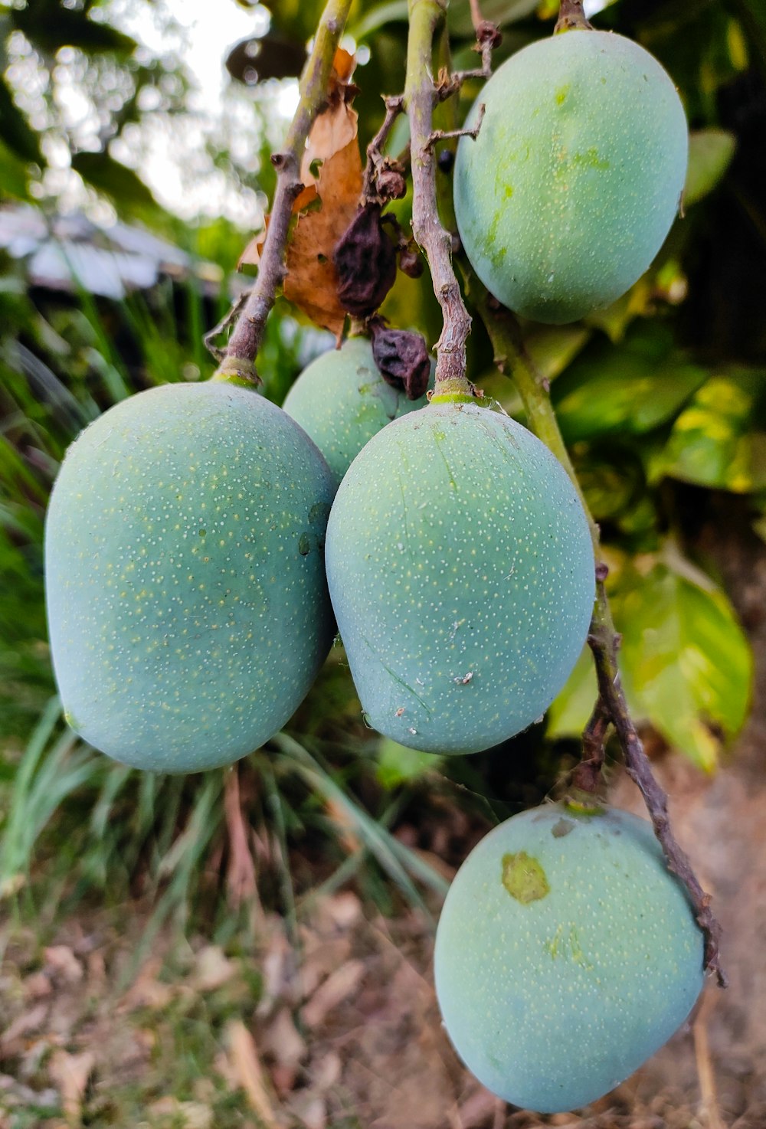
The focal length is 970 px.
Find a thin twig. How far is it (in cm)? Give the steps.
Pixel: (601, 618)
Edge pixels: (466, 268), (720, 985)
Size in pixels = √((720 − 466)² + (985 − 268)²) = 761 px
Physical size ≈ 22.9 cm
Depth = focal length × physical size ÷ size in pixels = 970 × 22.9 ÷ 761 = 29.2 cm
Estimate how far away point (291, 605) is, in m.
0.25
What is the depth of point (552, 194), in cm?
26.8
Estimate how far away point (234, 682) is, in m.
0.24
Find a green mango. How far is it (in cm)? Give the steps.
Pixel: (188, 577)
Edge pixels: (168, 770), (211, 381)
Size in pixels = √((211 − 168)² + (770 − 381)²) = 391 px
Physical size ≈ 9.9 cm
Depth = focal length × physical size ÷ size in pixels = 970 × 9.9 ÷ 391 = 24.6 cm
